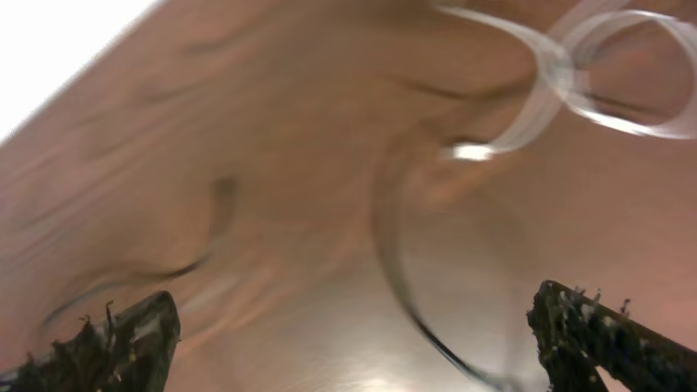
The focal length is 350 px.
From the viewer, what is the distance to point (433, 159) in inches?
12.45

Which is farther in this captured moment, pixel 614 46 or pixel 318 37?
pixel 318 37

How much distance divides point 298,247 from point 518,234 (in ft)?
0.65

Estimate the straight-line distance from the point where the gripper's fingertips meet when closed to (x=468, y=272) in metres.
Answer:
0.24

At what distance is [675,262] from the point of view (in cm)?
27.1

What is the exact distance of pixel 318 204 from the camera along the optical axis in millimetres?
342

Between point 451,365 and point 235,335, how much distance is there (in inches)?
8.40

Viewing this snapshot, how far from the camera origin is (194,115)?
377mm

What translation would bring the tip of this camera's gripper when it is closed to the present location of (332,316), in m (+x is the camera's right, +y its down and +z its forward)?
(-0.012, 0.082, 0.243)

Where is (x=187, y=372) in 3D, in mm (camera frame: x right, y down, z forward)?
(-169, 192, 377)

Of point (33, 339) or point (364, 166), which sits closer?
point (364, 166)

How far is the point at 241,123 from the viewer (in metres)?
0.36

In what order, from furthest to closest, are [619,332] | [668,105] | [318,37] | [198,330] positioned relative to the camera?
[198,330], [318,37], [668,105], [619,332]

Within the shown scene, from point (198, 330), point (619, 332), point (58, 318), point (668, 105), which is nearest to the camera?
point (619, 332)

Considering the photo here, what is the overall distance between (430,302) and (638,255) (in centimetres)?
16.8

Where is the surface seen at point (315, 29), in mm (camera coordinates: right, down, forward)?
(-29, -161, 345)

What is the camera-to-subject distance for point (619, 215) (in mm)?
281

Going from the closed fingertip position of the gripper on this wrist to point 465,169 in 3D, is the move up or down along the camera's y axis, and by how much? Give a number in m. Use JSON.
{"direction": "up", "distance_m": 0.057}

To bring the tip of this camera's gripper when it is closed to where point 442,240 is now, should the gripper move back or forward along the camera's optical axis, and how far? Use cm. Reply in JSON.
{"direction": "forward", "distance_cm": 21.9}

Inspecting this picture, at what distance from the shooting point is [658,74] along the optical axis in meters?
0.27

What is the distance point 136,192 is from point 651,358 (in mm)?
442

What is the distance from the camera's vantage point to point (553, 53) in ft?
0.96

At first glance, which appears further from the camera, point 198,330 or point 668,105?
point 198,330

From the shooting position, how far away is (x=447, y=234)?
12.33 inches

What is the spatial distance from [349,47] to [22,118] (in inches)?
16.39

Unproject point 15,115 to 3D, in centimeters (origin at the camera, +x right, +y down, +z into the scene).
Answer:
(-39.9, -9.5, 42.4)

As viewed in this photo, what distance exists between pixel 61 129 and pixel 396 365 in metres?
0.47
